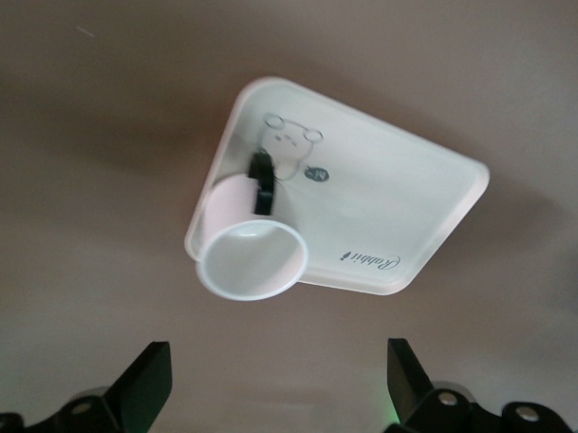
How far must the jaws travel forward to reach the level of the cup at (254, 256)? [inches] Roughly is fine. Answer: 9 in
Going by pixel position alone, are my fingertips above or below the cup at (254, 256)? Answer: Below
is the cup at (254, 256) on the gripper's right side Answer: Nope
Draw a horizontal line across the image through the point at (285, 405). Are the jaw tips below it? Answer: Nope
